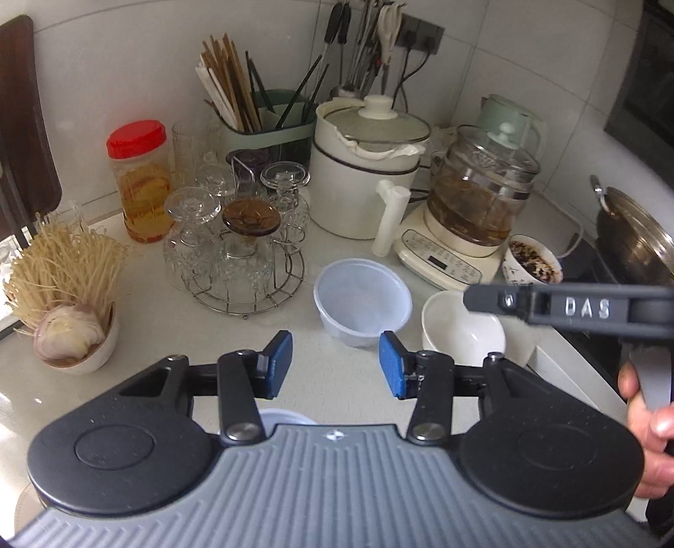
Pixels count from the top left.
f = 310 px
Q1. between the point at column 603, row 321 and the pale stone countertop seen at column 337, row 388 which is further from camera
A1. Looks like the pale stone countertop seen at column 337, row 388.

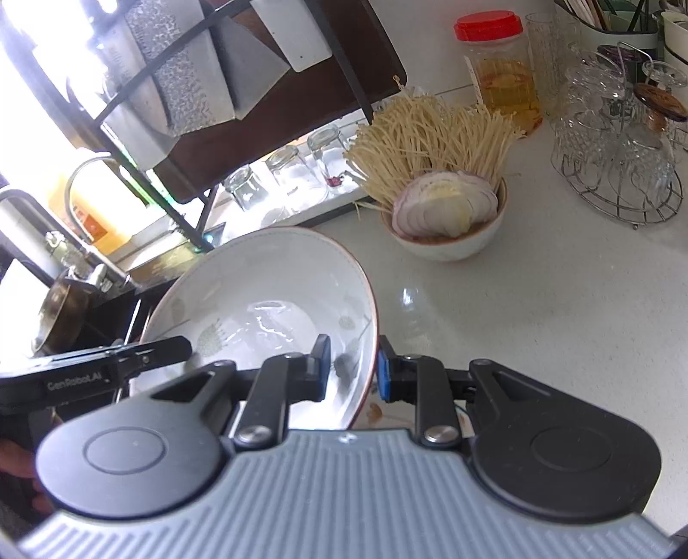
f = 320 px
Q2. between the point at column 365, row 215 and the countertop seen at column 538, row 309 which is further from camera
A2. Looks like the point at column 365, row 215.

